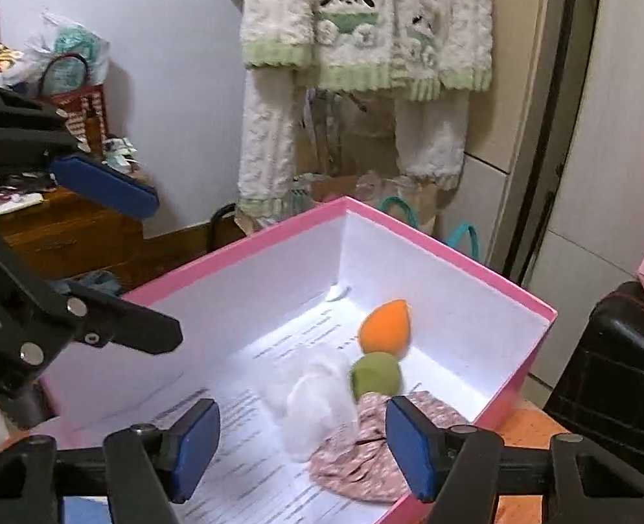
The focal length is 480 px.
Q1. How much is the distance from the point at <427, 180> to the point at <167, 103>, in feet? Digits only.
A1. 3

Q2. how far away is the point at <186, 167> from the camera in this shot
(Unit: feet) Digits only.
A2. 5

Q3. Tell me if the point at <167, 103> is nearer to the camera than 2 ft. Yes or no?
A3. No.

